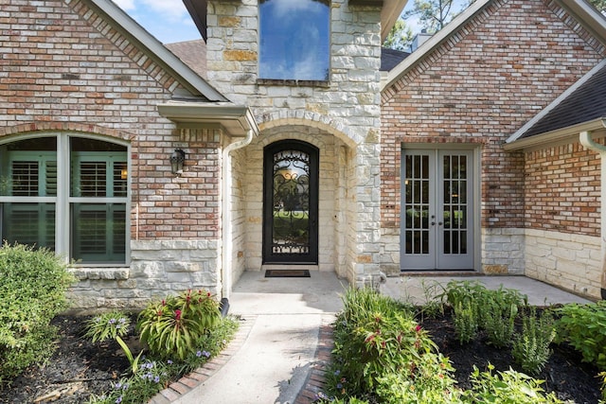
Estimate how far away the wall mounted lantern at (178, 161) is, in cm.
422.3
